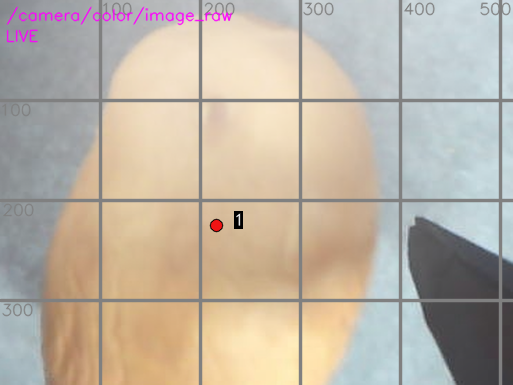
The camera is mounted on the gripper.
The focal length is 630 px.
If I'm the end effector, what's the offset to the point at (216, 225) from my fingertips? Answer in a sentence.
Using the gripper's own axes, the move from the fingertips to the point at (216, 225) is 0 centimeters to the right, 2 centimeters up and 3 centimeters back.
